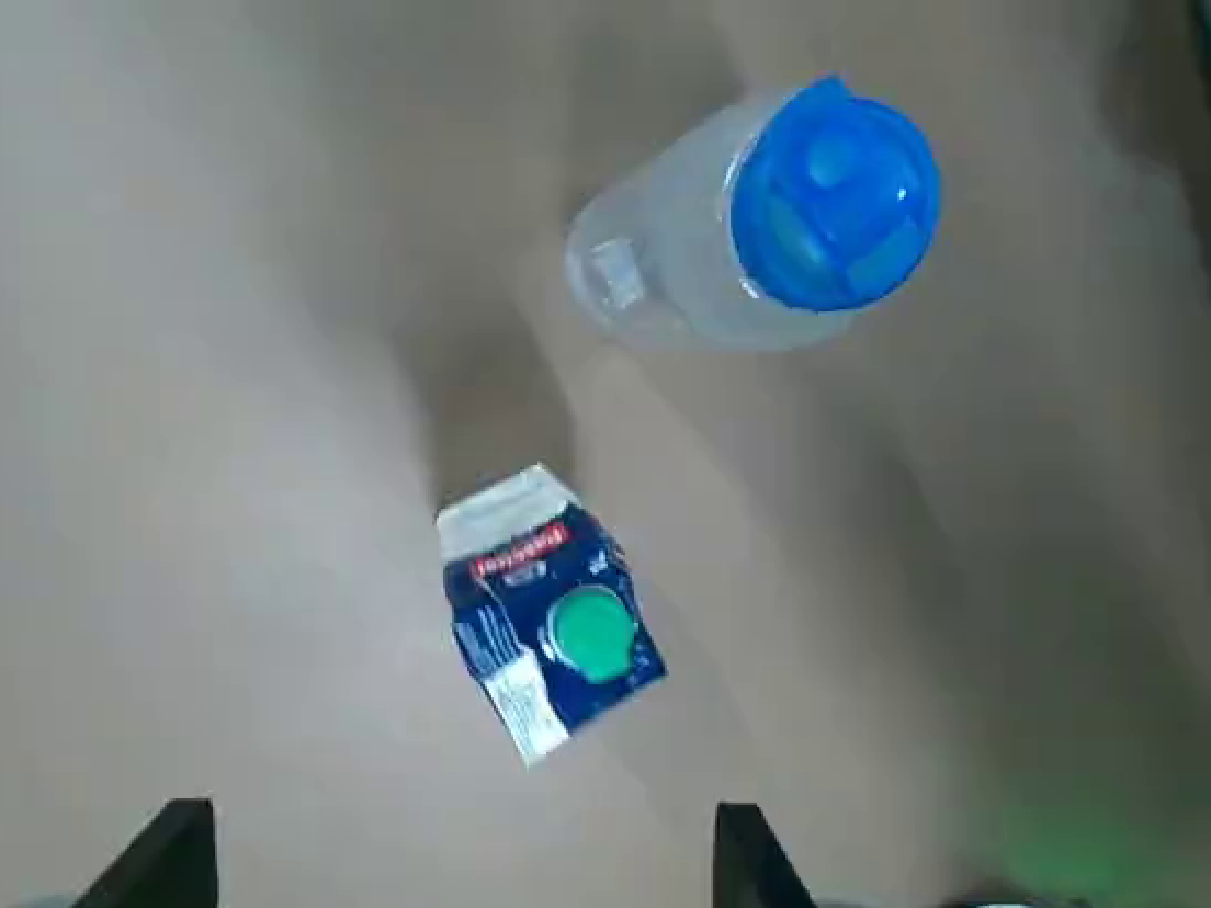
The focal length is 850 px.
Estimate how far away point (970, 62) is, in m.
0.490
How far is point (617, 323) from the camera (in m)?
0.450
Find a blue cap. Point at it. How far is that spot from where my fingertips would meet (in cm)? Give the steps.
Where the fingertips would meet: at (470, 814), depth ≈ 15.6 cm
Blue cap: at (834, 202), depth ≈ 25.3 cm
Ahead = object depth − fingertip depth = 25.3 − 15.6 = 9.7 cm
Right of the fingertips ≈ 10.4 cm
Down from the fingertips ≈ -15.1 cm
Straight-line distance = √(ahead² + right² + down²) = √(9.7² + 10.4² + (-15.1)²) = 20.7 cm
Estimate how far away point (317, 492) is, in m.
0.507
